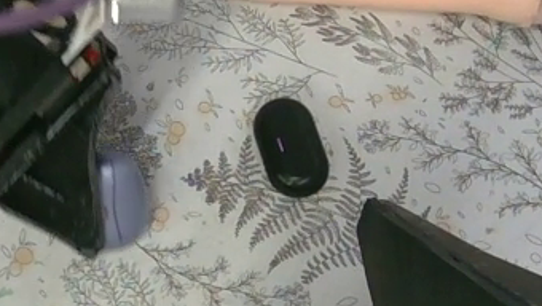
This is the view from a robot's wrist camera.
What depth would a depth sensor at the camera report for the spot at (509, 74), in inches? Number only.
=> 19.1
Which is the more distant of the spot at (520, 274) and the spot at (37, 125)?
=> spot at (37, 125)
From the camera, how far is the spot at (416, 238), in inches? Number only.
=> 4.8
